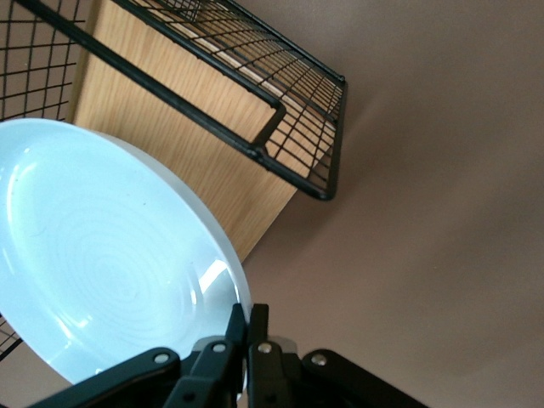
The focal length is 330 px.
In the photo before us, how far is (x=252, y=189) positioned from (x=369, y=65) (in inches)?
7.14

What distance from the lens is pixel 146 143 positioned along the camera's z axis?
22.5 cm

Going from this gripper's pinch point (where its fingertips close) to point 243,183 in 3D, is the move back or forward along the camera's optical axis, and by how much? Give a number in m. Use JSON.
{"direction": "forward", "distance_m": 0.065}

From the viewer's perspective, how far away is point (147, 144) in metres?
0.225

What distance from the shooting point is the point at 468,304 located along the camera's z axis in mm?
417

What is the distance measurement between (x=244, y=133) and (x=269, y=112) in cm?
2.0

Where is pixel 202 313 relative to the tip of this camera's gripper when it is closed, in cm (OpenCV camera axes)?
(-2.8, -0.2, 1.2)

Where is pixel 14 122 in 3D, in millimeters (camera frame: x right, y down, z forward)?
(-112, -36, 141)

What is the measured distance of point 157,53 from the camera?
18.4 centimetres

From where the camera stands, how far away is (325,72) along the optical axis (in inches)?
12.28

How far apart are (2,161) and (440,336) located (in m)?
0.510

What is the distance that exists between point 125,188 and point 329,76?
0.226 metres

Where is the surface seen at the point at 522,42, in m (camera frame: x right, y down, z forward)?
(0.212, -0.139, 0.278)

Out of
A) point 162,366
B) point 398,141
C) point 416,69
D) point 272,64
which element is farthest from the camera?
point 398,141

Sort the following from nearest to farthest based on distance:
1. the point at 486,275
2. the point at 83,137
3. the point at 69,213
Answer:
the point at 83,137
the point at 69,213
the point at 486,275

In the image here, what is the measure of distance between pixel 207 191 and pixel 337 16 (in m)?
0.203

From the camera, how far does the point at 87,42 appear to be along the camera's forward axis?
0.114m

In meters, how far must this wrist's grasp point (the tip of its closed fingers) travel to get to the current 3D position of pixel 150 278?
0.064

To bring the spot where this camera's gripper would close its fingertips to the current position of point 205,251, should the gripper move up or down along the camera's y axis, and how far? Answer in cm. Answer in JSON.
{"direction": "up", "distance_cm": 3.8}

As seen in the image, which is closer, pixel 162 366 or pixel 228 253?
pixel 162 366

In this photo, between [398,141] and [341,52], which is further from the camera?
[398,141]

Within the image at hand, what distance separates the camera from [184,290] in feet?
0.581

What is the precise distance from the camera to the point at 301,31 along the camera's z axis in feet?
1.016

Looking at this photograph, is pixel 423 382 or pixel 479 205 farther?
pixel 423 382

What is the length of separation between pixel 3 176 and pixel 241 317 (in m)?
0.146

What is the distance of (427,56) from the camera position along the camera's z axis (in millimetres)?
298

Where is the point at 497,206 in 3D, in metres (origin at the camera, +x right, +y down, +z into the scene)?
(0.239, 0.001, 0.349)
